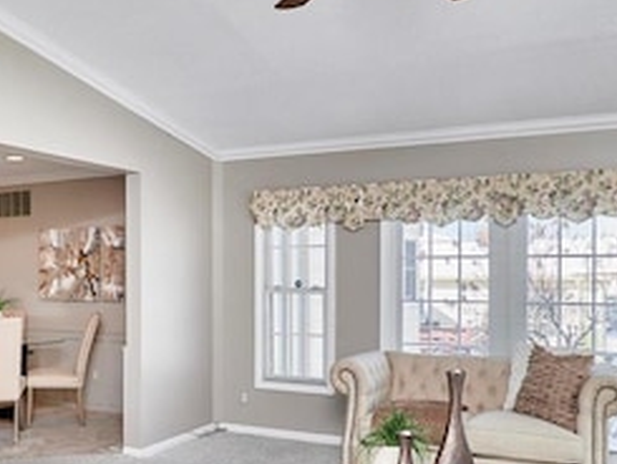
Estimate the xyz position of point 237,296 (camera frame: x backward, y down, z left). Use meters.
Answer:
(-6.04, 0.60, 0.67)

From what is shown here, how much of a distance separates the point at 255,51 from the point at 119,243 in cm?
313

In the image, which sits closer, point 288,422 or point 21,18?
point 21,18

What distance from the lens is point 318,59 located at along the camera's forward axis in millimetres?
4306

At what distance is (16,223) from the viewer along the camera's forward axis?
7278mm

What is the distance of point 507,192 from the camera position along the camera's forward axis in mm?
5115

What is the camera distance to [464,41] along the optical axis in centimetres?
403

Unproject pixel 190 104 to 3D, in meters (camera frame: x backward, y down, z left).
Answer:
(-5.12, -0.95, 0.93)

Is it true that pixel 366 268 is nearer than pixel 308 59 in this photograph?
No

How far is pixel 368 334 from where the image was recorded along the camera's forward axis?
5.51 metres

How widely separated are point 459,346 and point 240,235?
7.00ft

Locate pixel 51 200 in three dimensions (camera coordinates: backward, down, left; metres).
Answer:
(-7.07, -0.33, 2.83)

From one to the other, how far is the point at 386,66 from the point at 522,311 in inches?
82.5

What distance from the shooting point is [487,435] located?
4.10m

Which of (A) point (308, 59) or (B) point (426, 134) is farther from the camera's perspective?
(B) point (426, 134)

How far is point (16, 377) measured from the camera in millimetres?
5341

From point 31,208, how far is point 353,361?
14.5ft

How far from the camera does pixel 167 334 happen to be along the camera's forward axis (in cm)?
534

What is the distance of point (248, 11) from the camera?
12.4ft

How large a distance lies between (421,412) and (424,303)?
118 centimetres

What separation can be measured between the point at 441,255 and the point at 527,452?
1.80 m
